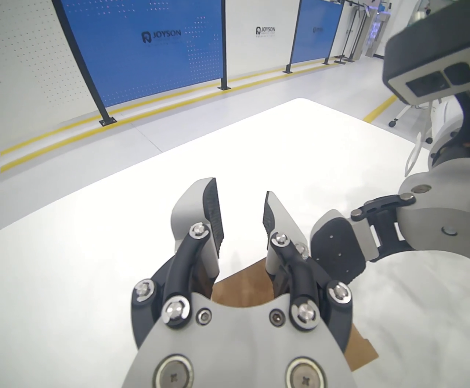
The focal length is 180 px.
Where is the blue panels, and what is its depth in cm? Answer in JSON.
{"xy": [147, 55], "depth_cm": 162.1}
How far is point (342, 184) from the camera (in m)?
0.341
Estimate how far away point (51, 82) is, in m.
1.276
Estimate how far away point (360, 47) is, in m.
4.012
